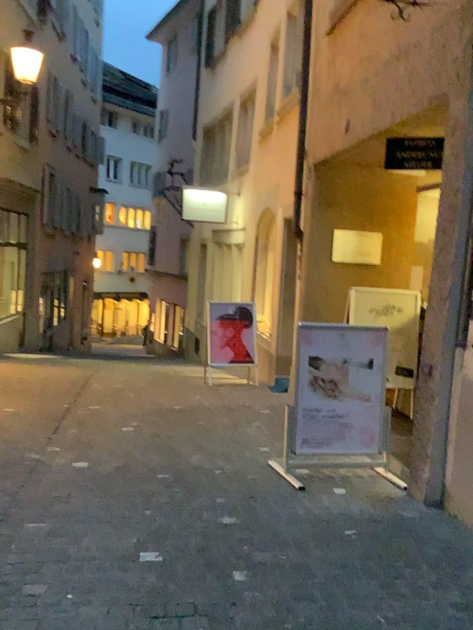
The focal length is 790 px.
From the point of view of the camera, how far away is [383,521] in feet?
14.0

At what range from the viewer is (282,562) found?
11.7 feet

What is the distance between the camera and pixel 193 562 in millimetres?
3501

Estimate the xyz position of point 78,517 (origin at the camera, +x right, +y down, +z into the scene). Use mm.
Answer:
(-817, 1048, 4038)

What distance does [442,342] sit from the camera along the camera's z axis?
14.9ft

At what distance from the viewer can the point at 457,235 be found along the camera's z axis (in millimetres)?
4388

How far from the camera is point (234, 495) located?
4.67 m

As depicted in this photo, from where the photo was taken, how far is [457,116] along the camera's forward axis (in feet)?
14.7

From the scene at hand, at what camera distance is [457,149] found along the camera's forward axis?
445 cm

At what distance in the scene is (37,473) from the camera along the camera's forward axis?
15.8 feet
